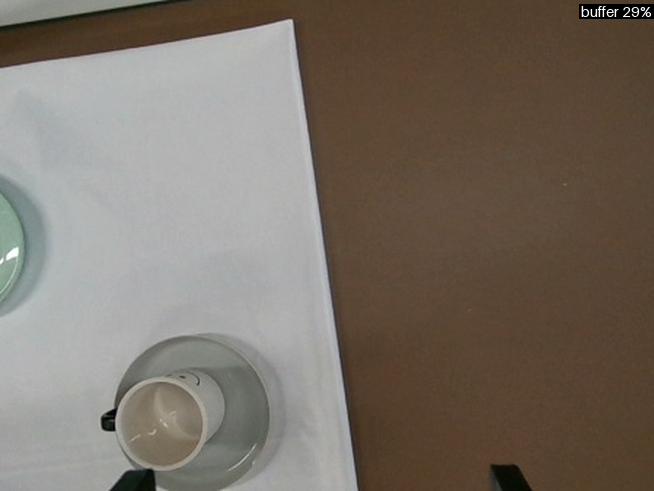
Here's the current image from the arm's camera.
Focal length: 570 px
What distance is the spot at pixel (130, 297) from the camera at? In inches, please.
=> 26.8 inches
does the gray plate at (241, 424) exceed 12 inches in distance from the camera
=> yes
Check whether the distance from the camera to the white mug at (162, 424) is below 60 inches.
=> yes
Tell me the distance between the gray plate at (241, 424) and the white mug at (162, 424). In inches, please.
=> 3.7 inches
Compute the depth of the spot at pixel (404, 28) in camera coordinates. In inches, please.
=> 26.0 inches
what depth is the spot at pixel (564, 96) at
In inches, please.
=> 25.0 inches
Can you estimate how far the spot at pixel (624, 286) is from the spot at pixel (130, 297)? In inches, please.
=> 22.6 inches
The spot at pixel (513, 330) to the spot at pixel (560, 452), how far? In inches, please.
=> 5.9 inches
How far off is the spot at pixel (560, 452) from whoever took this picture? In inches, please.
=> 24.3 inches
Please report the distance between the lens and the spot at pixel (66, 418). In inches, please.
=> 26.8 inches
